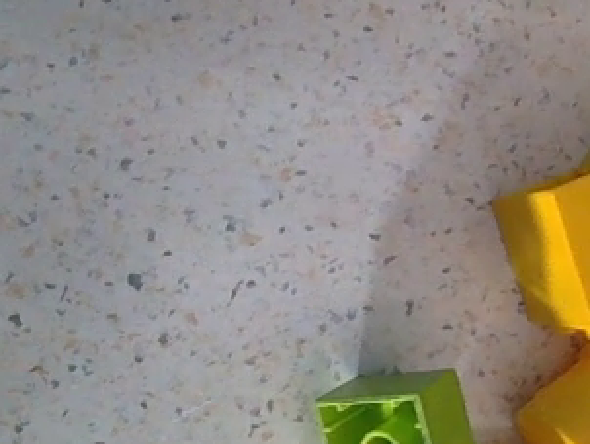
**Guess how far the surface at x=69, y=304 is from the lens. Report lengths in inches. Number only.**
7.4

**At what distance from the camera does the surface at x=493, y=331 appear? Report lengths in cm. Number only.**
21.5

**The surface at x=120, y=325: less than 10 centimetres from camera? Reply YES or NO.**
NO

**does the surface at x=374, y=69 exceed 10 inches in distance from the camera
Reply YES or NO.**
NO

